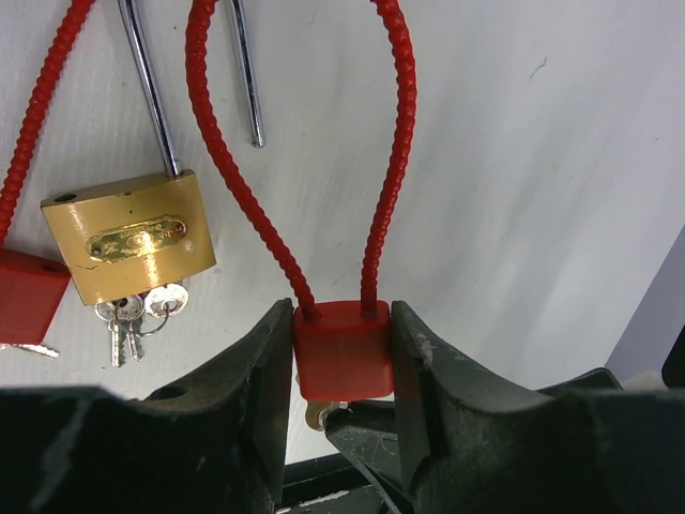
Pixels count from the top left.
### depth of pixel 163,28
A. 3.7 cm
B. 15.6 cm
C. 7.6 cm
B

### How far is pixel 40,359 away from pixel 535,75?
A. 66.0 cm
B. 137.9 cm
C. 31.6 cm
C

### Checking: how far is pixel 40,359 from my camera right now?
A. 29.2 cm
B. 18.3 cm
B

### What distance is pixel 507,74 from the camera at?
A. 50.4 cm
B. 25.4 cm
B

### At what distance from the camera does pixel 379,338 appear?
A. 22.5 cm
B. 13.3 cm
B

